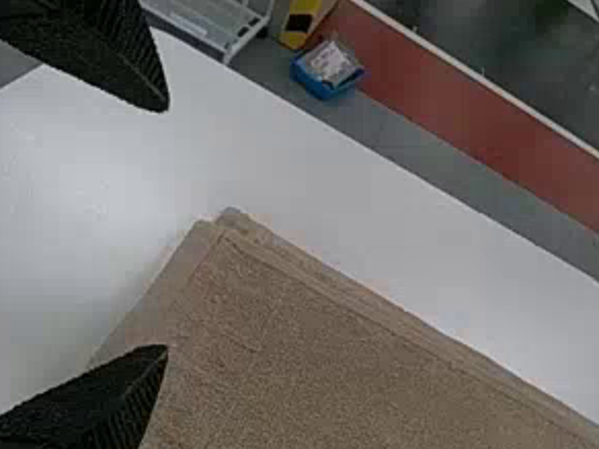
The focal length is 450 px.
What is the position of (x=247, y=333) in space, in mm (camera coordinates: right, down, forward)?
(-30, 64, 266)

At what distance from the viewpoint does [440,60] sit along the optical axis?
264.1 centimetres

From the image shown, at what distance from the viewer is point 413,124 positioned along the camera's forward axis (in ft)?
6.790

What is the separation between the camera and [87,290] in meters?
0.253

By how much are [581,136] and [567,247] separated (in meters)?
1.295

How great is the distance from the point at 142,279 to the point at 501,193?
6.653 feet

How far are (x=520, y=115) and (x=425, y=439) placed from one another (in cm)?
280.6

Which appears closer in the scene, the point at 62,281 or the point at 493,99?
the point at 62,281

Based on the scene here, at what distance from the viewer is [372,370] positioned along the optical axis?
28.0 centimetres

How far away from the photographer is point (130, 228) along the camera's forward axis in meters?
0.285

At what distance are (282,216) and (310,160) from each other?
71 mm

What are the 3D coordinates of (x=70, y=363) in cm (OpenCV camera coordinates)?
(-11.1, 6.9, 22.9)

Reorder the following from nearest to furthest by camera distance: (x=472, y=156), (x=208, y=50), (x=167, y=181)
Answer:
(x=167, y=181) → (x=208, y=50) → (x=472, y=156)

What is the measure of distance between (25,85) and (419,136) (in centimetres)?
188.3

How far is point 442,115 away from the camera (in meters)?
2.228

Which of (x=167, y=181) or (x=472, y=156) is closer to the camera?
(x=167, y=181)

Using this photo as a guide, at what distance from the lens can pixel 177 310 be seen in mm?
258

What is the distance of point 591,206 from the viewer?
2.298 m

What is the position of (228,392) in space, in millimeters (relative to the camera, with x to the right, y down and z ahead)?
(-37, 91, 243)

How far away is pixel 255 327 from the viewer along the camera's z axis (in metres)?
0.270

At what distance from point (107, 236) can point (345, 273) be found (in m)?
0.156

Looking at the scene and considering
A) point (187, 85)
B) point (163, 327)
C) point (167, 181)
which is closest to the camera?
point (163, 327)

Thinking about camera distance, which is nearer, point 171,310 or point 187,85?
point 171,310
